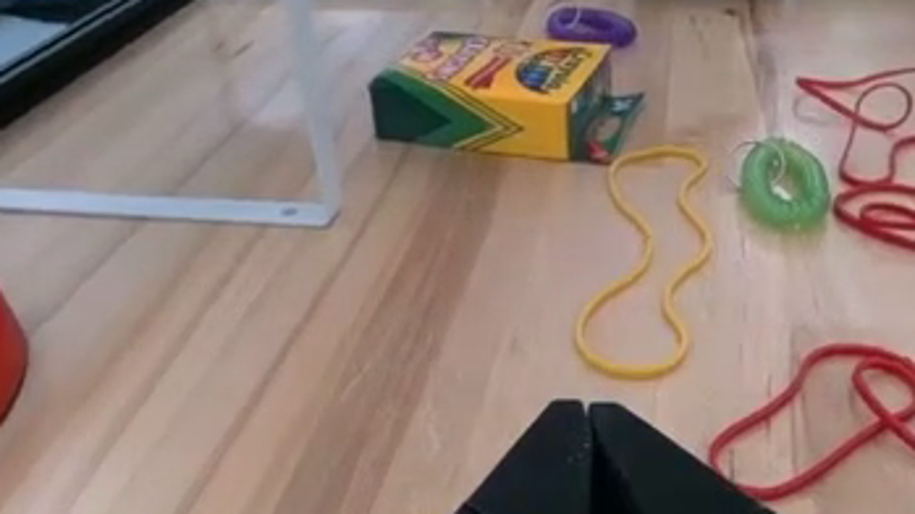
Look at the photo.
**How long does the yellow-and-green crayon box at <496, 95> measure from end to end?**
Measured along its longest side, the yellow-and-green crayon box at <496, 95> is about 12.7 centimetres.

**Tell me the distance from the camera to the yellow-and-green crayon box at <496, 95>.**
The camera is separated from the yellow-and-green crayon box at <496, 95> by 37.1 centimetres.

